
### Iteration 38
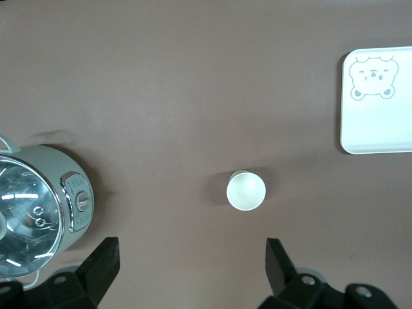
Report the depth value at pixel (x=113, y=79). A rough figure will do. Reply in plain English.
The range from the camera to pixel (x=113, y=79) is 55 cm.
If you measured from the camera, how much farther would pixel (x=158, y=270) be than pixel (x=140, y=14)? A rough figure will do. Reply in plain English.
From the viewpoint, pixel (x=158, y=270) is farther than pixel (x=140, y=14) by approximately 8 cm.

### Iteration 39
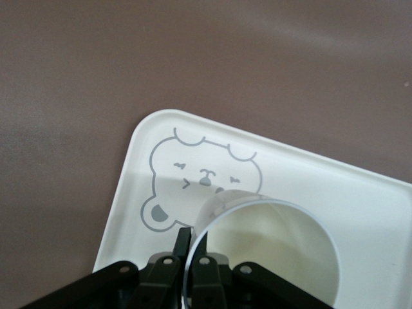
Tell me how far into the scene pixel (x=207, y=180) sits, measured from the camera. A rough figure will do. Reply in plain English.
The estimated depth of pixel (x=207, y=180) from the camera is 22 cm.
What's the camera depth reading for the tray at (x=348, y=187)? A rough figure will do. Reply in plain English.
The distance between the lens and the tray at (x=348, y=187) is 25 cm.
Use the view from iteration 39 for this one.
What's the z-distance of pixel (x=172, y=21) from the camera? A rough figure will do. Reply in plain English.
Pixel (x=172, y=21) sits 22 cm from the camera.
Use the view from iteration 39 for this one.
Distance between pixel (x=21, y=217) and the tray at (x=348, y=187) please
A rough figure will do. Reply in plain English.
The actual distance between pixel (x=21, y=217) and the tray at (x=348, y=187) is close to 29 cm.
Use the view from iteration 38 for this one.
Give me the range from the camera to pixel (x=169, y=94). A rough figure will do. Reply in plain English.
Judging by eye, pixel (x=169, y=94) is 55 cm from the camera.
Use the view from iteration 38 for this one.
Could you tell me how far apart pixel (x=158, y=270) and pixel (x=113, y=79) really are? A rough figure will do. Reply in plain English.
The distance separating pixel (x=158, y=270) and pixel (x=113, y=79) is roughly 46 cm.
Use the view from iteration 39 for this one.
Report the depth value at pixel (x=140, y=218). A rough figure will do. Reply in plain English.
The range from the camera to pixel (x=140, y=218) is 21 cm.
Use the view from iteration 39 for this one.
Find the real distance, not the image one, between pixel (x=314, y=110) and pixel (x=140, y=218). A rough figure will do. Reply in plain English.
Pixel (x=140, y=218) lies at a distance from pixel (x=314, y=110) of about 19 cm.
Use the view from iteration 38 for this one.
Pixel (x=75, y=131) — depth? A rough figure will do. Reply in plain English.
Pixel (x=75, y=131) appears at a camera distance of 57 cm.
